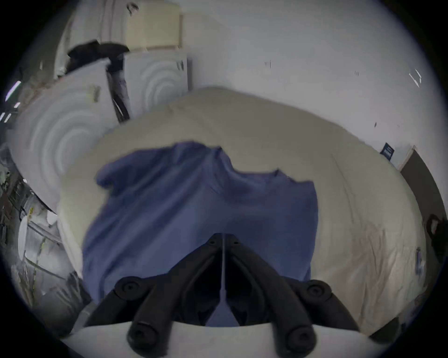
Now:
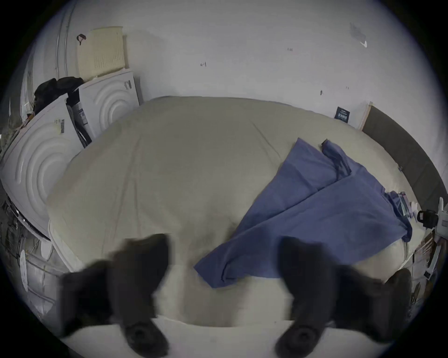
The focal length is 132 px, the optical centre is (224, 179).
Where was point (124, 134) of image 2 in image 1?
[176, 121]
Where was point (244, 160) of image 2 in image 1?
[334, 202]
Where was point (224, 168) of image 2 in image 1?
[319, 211]
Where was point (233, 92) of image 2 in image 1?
[294, 101]
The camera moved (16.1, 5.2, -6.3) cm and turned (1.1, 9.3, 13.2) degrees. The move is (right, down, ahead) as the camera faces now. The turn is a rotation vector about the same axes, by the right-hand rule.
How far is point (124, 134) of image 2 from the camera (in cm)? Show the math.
Same point in image 1: (176, 121)
Lens distortion: too large to triangulate
Estimated depth ≈ 44.4 cm
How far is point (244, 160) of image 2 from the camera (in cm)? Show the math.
Same point in image 1: (334, 202)
Lens distortion: too large to triangulate
Estimated depth ≈ 32.5 cm
